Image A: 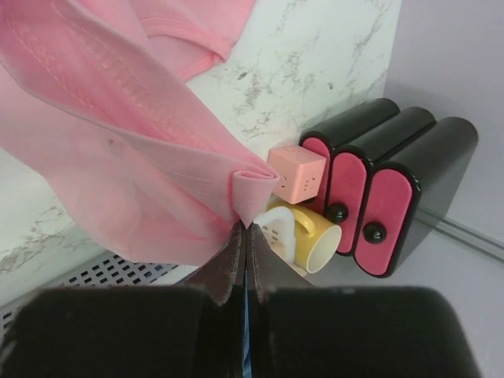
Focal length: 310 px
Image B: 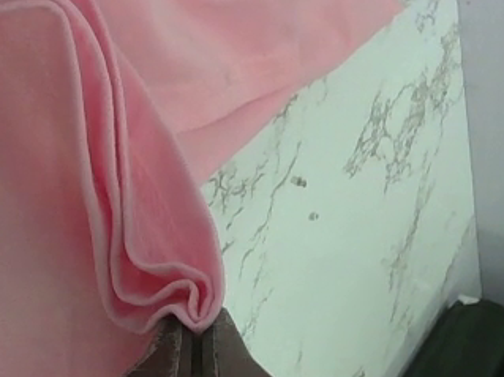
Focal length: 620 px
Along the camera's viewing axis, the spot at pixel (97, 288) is 6.7 inches out.
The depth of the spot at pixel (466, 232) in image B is 19.6 inches.
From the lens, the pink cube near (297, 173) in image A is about 15.6 inches away.
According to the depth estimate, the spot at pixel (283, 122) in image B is 11.0 inches from the camera.
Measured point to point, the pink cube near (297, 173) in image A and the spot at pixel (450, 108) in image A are 12.4 inches apart.
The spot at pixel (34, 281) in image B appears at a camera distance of 6.5 inches.
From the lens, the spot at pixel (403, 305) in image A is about 1.3 inches away.
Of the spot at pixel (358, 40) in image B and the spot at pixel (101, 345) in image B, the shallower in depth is the spot at pixel (101, 345) in image B.
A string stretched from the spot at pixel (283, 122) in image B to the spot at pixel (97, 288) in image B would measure 5.4 inches.
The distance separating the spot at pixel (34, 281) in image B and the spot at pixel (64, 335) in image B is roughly 0.7 inches.
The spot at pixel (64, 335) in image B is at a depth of 6.7 inches.
